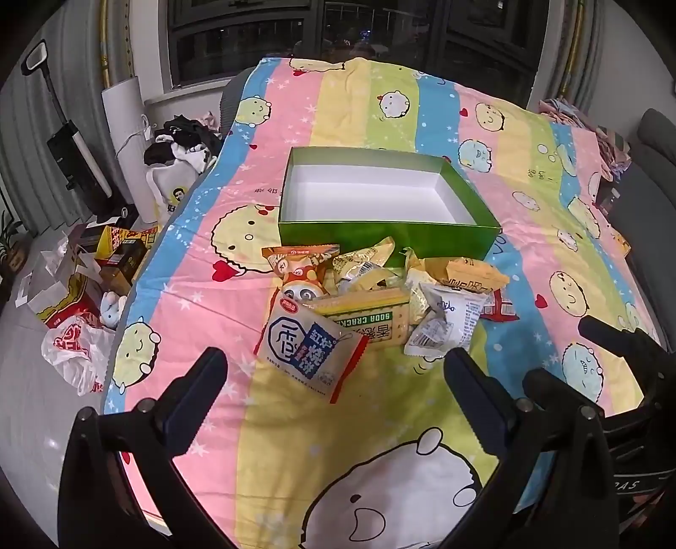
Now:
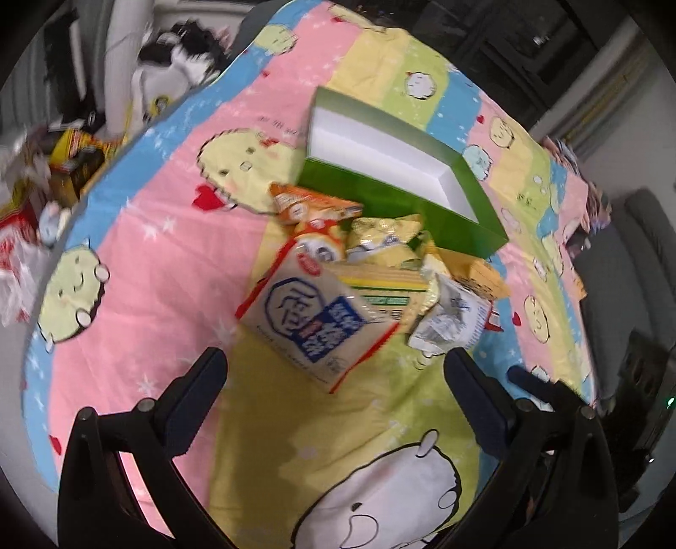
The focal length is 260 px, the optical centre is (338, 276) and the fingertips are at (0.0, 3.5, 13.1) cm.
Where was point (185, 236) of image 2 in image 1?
[210, 302]
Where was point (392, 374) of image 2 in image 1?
[389, 381]
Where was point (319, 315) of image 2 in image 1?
[304, 341]
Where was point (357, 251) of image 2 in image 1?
[343, 283]
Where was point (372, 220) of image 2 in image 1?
[349, 255]
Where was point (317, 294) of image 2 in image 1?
[299, 326]
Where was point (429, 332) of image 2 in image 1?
[421, 338]
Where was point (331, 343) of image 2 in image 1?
[317, 361]
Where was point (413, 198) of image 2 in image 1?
[386, 224]
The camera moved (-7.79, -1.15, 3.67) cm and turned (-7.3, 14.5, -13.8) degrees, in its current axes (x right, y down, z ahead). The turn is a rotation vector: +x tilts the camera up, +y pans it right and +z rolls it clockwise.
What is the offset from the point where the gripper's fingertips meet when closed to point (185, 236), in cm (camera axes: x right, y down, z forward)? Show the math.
In image 1: (210, 302)
Lens distortion: noticeable, but triangulation still works here
Corrected for the turn = (210, 302) rotated by (7.3, -14.5, 13.8) degrees = (115, 225)
Shift in x = 115 - 185 = -70 px
Pixels from centre = 115 - 338 = -223 px
Depth = (focal length · move right - pixels from centre · move ahead) / shift = (260 · (-7.79) - (-223) · 3.67) / (-70) = (-2025.4 - (-818.41)) / (-70) = -1206.99 / (-70) = 17.2 cm
Right of the camera ≈ -11.7 cm
Down from the camera ≈ -3.1 cm
From the fingertips = (right, down, depth) - fingertips = (-11.7, -3.1, 17.2) - (0.0, 3.5, 13.1) = (-11.7, -6.6, 4.1) cm
Between the fingers? no
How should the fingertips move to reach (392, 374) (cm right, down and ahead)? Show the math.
In image 1: (389, 381)
Lens distortion: small
Corrected for the turn = (389, 381) rotated by (7.3, -14.5, 13.8) degrees = (301, 345)
Shift in x = 301 - 392 = -91 px
Pixels from centre = 301 - 338 = -37 px
Depth = (focal length · move right - pixels from centre · move ahead) / shift = (260 · (-7.79) - (-37) · 3.67) / (-91) = (-2025.4 - (-135.79)) / (-91) = -1889.61 / (-91) = 20.8 cm
Right of the camera ≈ 4.6 cm
Down from the camera ≈ 8.4 cm
From the fingertips = (right, down, depth) - fingertips = (4.6, 8.4, 20.8) - (0.0, 3.5, 13.1) = (4.6, 4.9, 7.7) cm
Between the fingers? no
